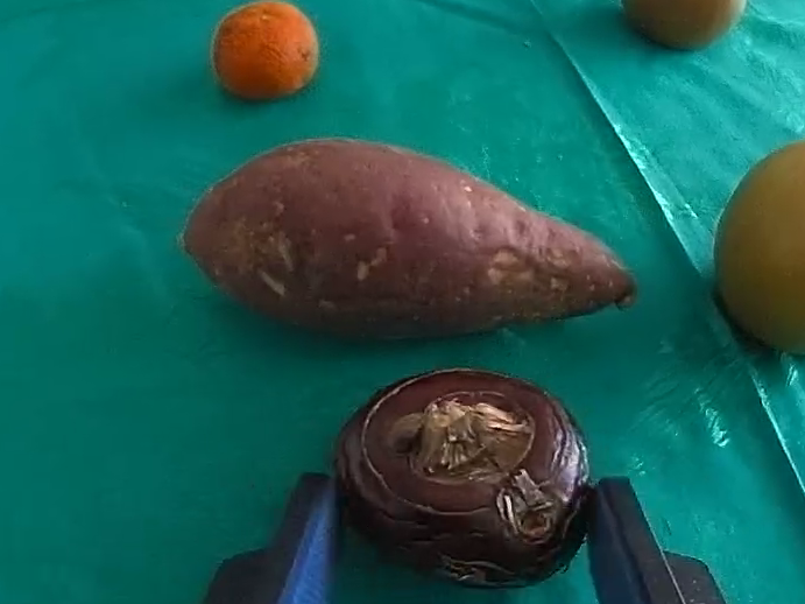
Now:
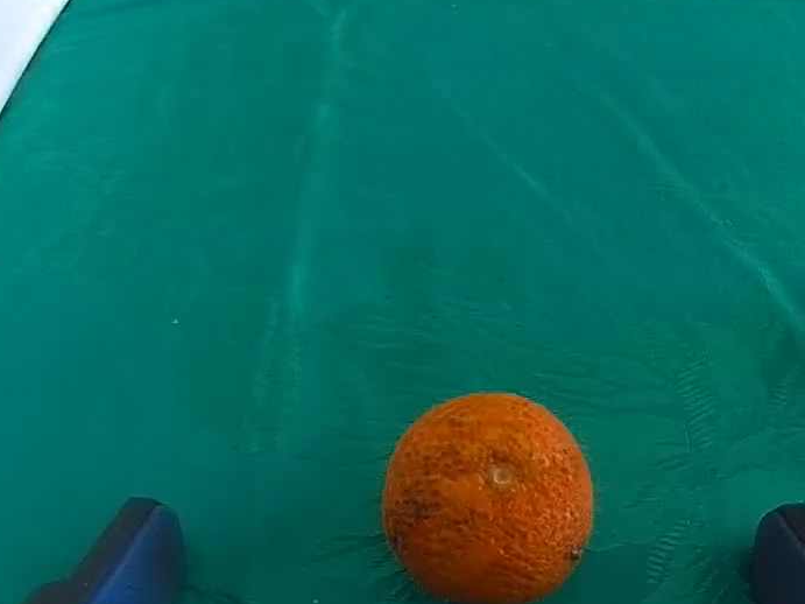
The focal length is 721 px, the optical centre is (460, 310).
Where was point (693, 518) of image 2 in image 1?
[16, 453]
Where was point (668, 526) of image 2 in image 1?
out of view
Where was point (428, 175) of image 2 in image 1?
out of view
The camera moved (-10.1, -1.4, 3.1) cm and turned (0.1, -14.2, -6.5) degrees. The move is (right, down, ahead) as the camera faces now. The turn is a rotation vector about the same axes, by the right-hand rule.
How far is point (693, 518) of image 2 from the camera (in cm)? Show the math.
Match in image 1: (16, 453)
Lens distortion: too large to triangulate
Estimated depth ~ 11.6 cm
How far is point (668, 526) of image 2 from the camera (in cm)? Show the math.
Match in image 1: out of view, so can't triangulate
Estimated depth ~ 11.5 cm
